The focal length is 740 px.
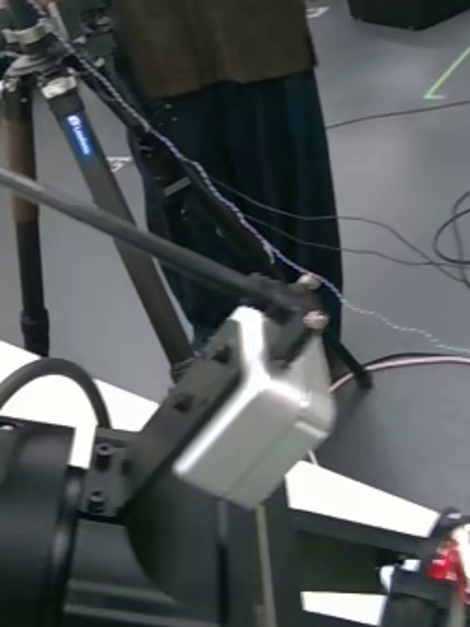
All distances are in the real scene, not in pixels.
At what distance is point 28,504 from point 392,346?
5.795ft

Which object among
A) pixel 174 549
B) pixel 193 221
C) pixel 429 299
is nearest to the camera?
pixel 174 549

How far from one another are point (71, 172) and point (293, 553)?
3.42 metres

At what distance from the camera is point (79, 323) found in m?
2.43

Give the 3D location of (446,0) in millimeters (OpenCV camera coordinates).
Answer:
(1098, -1615, 3713)

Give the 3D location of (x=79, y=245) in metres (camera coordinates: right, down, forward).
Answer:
(-0.621, -0.273, 2.883)

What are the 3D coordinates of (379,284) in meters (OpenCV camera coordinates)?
(0.407, -0.087, 2.131)

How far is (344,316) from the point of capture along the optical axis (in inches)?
81.01

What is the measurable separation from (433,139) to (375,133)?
0.27m

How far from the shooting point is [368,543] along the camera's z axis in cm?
26.5

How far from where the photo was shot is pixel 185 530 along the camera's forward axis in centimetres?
21.4

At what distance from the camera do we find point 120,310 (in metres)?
2.42

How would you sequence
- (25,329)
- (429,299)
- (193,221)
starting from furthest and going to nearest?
(429,299) → (25,329) → (193,221)

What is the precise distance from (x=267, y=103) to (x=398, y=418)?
32.05 inches

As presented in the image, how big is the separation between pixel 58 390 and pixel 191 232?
1.114 feet

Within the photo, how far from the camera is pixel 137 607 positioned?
193 mm

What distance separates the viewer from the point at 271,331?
0.593 ft

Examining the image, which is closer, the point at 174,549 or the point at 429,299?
the point at 174,549

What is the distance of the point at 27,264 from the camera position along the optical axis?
1.20 meters

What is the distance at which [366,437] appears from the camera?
5.541 feet

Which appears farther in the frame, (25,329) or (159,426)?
(25,329)

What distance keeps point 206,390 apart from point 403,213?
7.524ft

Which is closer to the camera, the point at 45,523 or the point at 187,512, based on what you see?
the point at 45,523
